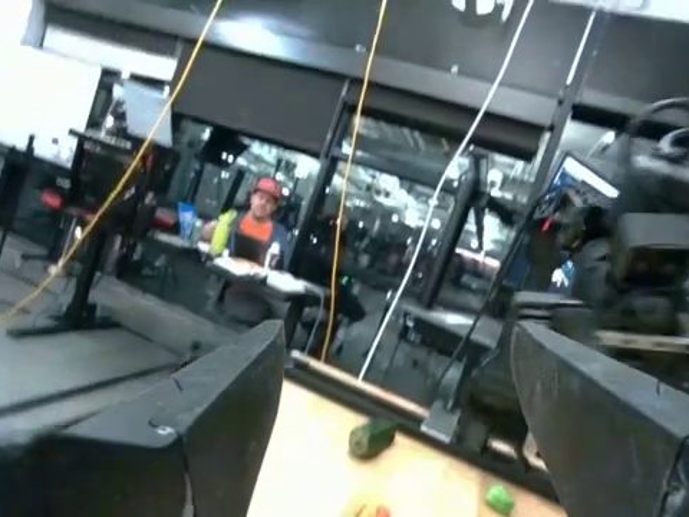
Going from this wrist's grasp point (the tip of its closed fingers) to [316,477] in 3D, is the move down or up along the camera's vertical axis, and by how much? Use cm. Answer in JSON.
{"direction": "down", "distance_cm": 23.6}

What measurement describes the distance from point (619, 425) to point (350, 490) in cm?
53.1

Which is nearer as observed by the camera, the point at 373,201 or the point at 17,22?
the point at 373,201

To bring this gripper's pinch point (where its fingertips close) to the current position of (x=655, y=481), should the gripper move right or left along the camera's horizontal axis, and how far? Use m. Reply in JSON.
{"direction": "right", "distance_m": 0.029}

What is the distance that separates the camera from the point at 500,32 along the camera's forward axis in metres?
3.132

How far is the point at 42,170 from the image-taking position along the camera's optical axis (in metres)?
4.133

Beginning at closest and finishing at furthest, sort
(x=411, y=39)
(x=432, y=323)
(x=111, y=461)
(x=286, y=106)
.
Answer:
(x=111, y=461) → (x=432, y=323) → (x=411, y=39) → (x=286, y=106)

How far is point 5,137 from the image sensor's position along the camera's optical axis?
4075mm

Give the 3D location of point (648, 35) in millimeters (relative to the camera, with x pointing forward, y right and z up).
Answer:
(2885, 1930, 1419)

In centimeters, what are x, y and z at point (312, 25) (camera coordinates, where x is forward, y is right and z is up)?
(358.0, -24.6, 179.0)

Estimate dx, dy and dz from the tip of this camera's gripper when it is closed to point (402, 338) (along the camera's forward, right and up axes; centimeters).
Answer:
(121.6, 15.4, -20.8)

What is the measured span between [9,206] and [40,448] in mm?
5367

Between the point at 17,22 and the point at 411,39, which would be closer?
the point at 411,39

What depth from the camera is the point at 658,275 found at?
12.73 inches

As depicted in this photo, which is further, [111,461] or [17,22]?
[17,22]

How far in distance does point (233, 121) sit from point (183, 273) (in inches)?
52.66

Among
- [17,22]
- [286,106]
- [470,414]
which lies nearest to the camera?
[470,414]

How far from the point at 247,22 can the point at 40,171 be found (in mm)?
2286

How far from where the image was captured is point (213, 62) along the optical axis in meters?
3.782

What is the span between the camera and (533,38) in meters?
3.087

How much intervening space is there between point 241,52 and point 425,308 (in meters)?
3.157

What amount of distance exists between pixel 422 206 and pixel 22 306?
2878 mm

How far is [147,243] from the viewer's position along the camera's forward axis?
261.7 cm

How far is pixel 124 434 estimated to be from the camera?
57mm

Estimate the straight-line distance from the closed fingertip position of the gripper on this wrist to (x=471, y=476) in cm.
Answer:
67.4

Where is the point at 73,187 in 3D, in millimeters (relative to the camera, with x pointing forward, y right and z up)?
(2628, -1511, 397)

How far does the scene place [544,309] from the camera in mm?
330
